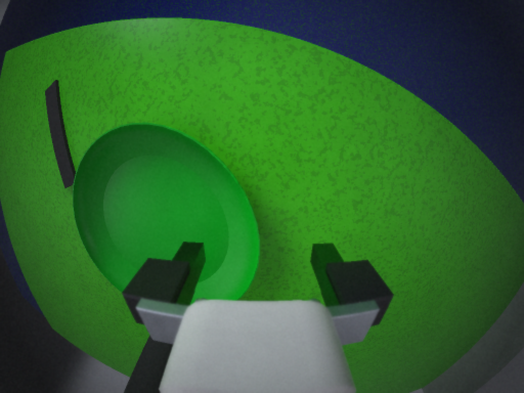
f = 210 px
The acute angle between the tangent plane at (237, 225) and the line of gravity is 67°.
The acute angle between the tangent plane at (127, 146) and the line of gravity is 66°.
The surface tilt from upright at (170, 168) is 90°.
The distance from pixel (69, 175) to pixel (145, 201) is 139 mm.
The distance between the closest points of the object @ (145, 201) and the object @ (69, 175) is 28 mm.
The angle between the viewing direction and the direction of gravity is 19°.
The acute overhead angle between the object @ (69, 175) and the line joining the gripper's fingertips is 75°.
